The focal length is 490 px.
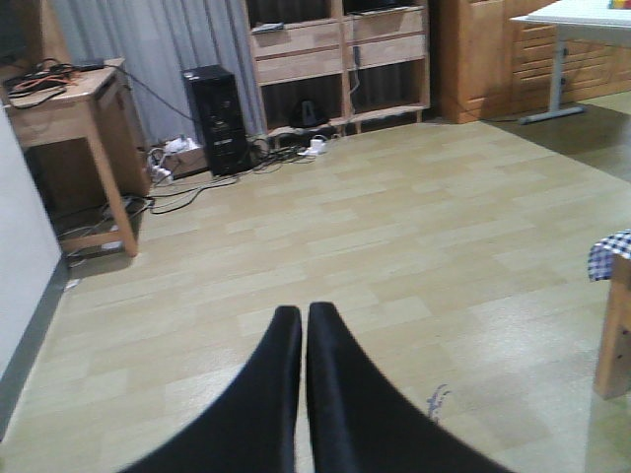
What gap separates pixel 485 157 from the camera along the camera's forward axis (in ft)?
9.096

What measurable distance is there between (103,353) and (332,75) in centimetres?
245.0

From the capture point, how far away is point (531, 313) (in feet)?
5.009

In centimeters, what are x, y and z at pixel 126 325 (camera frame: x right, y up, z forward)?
(-58.8, -36.4, 164.2)

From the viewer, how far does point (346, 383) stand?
83mm

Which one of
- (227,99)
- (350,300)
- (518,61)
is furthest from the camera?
(518,61)

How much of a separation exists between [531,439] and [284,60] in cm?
248.1

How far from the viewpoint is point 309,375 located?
0.105 m

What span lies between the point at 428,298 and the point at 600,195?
1.095 metres

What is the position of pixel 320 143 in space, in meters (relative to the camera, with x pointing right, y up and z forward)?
(0.117, 0.480, 3.192)

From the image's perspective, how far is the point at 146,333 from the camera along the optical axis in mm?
1588

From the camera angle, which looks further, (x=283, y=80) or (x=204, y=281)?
(x=283, y=80)

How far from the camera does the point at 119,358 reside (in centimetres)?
150.8

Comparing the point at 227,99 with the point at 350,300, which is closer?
the point at 350,300

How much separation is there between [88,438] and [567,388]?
3.988 feet

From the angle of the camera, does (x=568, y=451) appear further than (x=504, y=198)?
No

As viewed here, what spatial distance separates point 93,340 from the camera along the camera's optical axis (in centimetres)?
160.2

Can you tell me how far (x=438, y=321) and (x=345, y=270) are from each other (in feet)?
1.459

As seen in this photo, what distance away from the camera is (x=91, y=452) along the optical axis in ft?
3.908

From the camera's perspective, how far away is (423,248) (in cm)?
196.2

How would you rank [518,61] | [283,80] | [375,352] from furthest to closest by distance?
[518,61], [283,80], [375,352]

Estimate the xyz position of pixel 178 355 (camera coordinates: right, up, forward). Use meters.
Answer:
(-0.371, -0.416, 1.473)

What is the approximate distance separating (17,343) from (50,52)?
1534 mm
